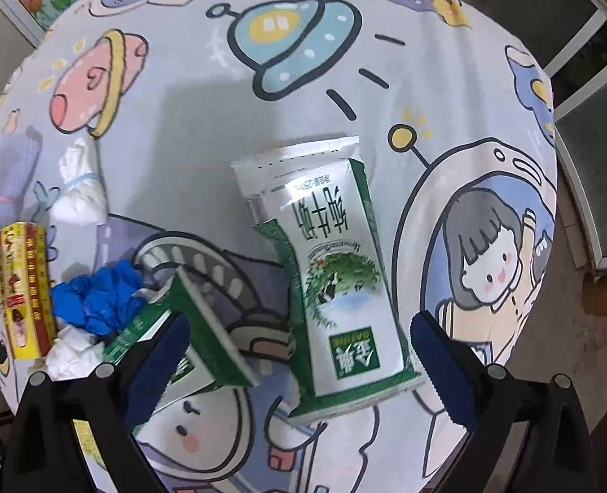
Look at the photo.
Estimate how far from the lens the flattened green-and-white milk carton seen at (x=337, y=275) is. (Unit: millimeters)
approx. 151 mm
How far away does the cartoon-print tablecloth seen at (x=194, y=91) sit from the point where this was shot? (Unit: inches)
approx. 7.8 in
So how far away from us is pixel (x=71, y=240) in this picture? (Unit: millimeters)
approx. 180 mm
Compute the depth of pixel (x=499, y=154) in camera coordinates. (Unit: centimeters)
approx. 19.3 cm
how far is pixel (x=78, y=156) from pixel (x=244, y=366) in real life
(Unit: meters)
approx. 0.198 m
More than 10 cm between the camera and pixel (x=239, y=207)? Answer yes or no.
yes
